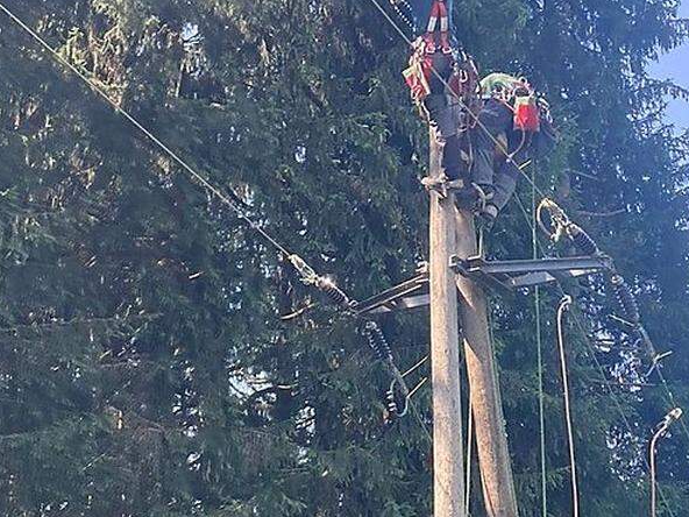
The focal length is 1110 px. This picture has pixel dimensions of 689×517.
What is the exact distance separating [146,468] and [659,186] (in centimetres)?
939

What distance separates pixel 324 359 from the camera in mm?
9984

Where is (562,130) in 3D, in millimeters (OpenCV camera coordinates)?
(2485, -1451, 12496)

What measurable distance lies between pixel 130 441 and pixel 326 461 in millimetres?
1709

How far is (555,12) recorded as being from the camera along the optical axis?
15368 millimetres

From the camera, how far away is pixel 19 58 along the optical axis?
8075mm

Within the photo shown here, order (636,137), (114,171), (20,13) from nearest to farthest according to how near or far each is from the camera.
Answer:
(20,13) → (114,171) → (636,137)

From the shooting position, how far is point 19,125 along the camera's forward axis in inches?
356

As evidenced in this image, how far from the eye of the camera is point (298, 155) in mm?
10634

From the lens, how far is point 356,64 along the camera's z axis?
1143cm

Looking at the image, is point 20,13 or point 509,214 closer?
point 20,13

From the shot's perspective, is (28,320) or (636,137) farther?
(636,137)

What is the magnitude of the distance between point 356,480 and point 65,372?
274 cm

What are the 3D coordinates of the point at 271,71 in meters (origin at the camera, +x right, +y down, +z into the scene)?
(-0.71, -1.82, 10.78)

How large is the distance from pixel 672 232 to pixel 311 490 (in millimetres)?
7809

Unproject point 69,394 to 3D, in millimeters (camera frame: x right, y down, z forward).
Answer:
(-2124, 1046, 8615)

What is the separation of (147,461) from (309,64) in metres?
4.20

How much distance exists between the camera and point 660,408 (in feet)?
46.3

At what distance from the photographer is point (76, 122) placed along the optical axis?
9.01m

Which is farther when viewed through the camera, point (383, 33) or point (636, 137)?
point (636, 137)

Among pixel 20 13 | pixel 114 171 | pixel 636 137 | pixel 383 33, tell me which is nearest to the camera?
pixel 20 13

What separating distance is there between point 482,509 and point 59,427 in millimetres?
4798

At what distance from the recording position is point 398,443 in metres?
9.98
